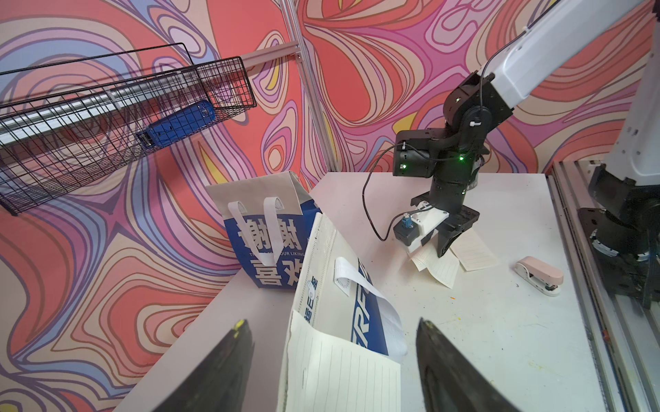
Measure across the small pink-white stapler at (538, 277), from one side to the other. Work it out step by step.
True span ≈ 4.4 cm
Opposite edges: (534, 286), (545, 262)
Apparent span = √((545 − 534)² + (286 − 262)²) = 26 px
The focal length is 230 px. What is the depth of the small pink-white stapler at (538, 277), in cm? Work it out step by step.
Distance from the camera = focal length × true span / apparent span = 230 × 4.4 / 26 = 38.9 cm
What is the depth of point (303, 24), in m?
0.763
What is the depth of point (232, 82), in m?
0.631
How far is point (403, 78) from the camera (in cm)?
70.8
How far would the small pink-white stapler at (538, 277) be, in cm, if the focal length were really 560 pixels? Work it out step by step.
Distance from the camera = focal length × true span / apparent span = 560 × 4.4 / 26 = 94.8 cm
